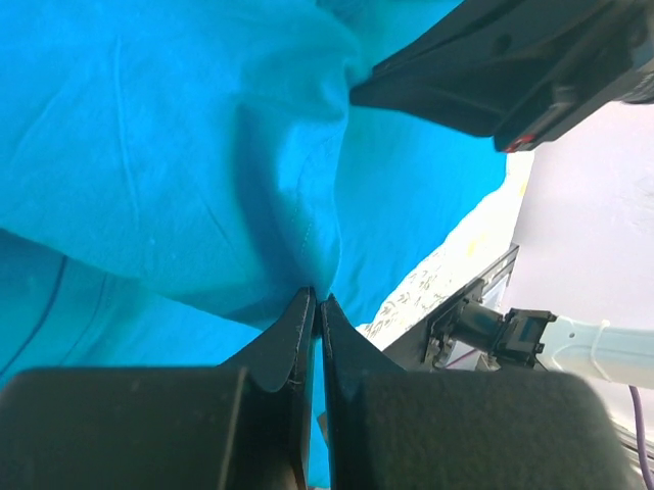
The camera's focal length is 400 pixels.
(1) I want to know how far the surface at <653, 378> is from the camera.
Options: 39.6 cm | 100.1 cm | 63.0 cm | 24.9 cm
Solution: 39.6 cm
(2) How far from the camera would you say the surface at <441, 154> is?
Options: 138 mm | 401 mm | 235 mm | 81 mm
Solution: 401 mm
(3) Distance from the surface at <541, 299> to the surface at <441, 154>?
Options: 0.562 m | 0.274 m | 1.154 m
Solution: 0.562 m
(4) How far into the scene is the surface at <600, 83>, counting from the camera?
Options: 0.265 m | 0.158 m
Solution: 0.158 m
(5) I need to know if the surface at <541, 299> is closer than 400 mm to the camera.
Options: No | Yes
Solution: No
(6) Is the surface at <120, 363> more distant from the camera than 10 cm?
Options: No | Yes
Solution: Yes
